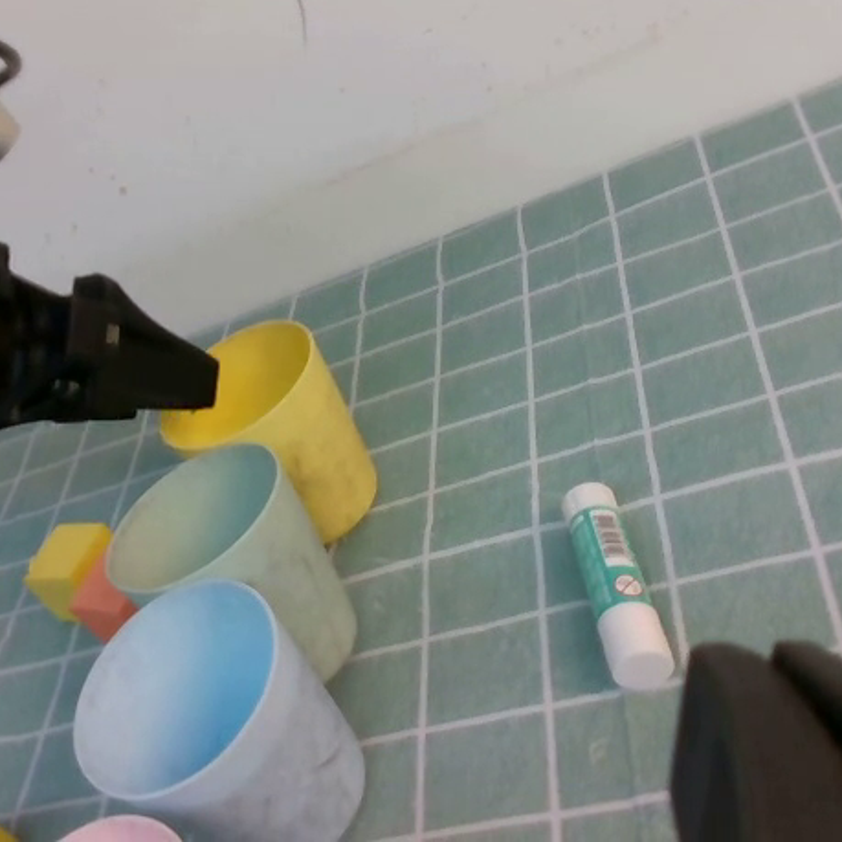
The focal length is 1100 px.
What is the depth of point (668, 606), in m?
0.395
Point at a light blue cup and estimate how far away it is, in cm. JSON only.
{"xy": [206, 723], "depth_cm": 39.7}
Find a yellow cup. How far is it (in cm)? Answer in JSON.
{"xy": [288, 424], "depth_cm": 45.7}
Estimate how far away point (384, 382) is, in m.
0.568
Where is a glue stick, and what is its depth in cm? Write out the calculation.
Location: (635, 641)
Edge pixels: (589, 596), (642, 576)
Apparent size = √((642 - 589)² + (596 - 576)²) = 57 px
Physical size ≈ 2.0 cm
Distance from the camera = focal length · physical size / apparent size = 1100 · 2.0 / 57 = 38.6 cm
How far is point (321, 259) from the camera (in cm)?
64.8
